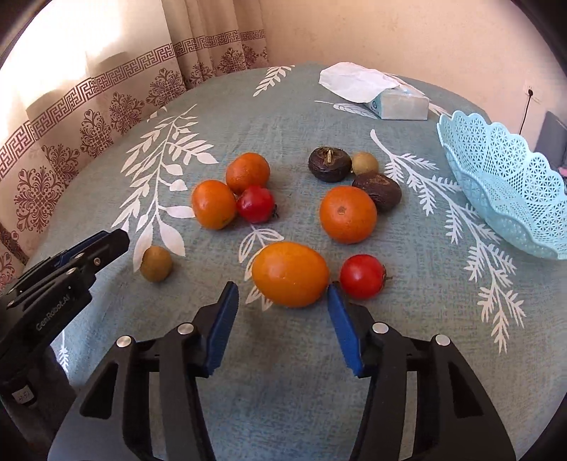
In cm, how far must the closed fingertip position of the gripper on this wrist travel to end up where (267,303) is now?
1.3

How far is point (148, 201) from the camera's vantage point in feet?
0.691

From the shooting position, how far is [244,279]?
0.145 meters

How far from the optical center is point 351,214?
0.130 meters

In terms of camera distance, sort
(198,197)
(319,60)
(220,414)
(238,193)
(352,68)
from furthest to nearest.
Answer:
(319,60) > (352,68) > (238,193) > (198,197) > (220,414)

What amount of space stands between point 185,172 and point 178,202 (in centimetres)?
5.0

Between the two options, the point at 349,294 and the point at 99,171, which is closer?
the point at 349,294

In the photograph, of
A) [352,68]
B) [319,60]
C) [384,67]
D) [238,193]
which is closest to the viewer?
[238,193]

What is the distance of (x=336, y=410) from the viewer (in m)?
0.085

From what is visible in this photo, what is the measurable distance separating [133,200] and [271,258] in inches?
8.18

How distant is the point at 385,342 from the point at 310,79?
46.8 centimetres

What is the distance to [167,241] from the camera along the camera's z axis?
0.173 meters

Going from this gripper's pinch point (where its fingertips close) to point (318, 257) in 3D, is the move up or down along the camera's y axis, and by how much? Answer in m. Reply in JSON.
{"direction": "up", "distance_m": 0.023}

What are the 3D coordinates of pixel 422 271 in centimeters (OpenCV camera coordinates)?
(9.9, 2.7, 12.8)

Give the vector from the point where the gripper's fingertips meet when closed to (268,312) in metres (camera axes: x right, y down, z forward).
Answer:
(-0.009, 0.013, 0.000)

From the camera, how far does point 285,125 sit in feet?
0.866

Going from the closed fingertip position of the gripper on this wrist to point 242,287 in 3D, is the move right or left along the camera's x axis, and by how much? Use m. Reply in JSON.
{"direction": "left", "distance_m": 0.027}

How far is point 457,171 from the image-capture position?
0.125 metres

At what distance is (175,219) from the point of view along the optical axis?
188mm

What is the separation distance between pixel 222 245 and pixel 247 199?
0.132 feet

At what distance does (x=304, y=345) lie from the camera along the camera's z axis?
0.113 meters

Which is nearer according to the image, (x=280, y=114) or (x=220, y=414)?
(x=220, y=414)

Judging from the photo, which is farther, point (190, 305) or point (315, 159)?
point (315, 159)

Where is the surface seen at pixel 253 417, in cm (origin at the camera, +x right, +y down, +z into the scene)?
(-1.5, 10.0, 8.6)

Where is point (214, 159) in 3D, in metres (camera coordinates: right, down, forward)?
(-0.079, -0.087, 0.240)

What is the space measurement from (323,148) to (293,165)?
3.8 centimetres

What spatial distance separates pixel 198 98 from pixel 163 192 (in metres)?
0.342
